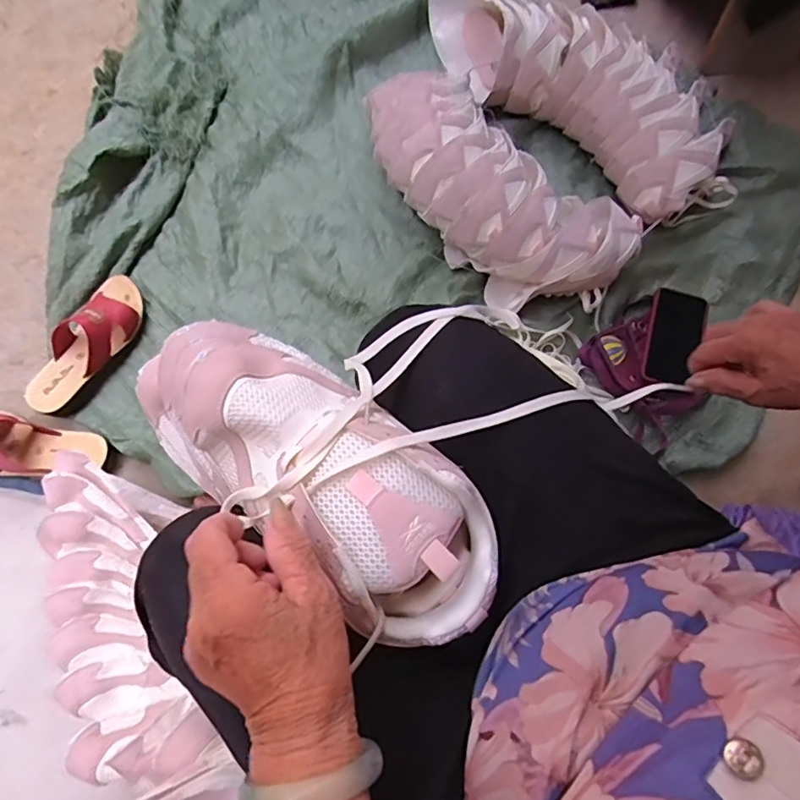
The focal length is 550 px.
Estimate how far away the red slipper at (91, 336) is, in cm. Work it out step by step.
Opposite edges: (26, 402), (139, 290)
Real size across the view ≈ 23.2 cm
Size in the image = √((139 − 26)² + (402 − 290)²) = 159 px
Depth = focal length × real size / size in the image = 550 × 23.2 / 159 = 80.3 cm
